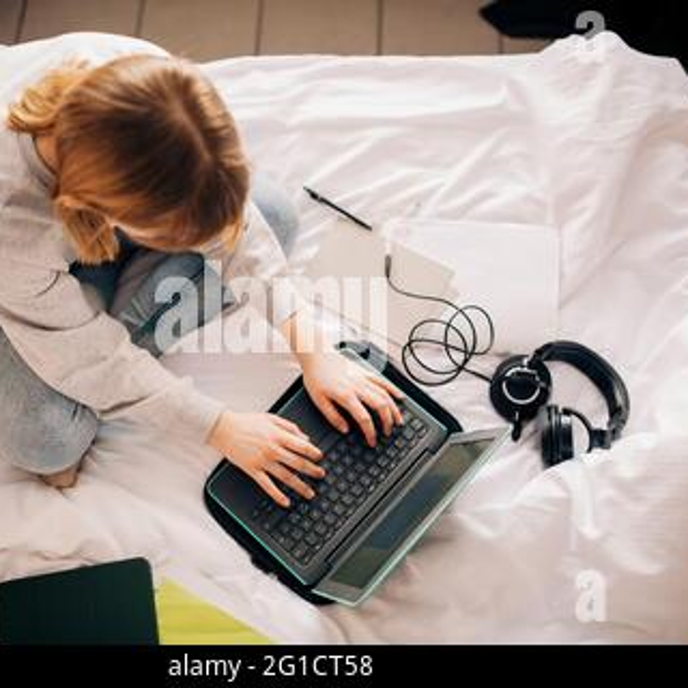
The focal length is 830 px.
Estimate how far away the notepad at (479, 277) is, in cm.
108.2
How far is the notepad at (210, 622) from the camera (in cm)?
89.8
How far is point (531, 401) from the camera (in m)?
0.990
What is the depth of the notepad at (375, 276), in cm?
109.0
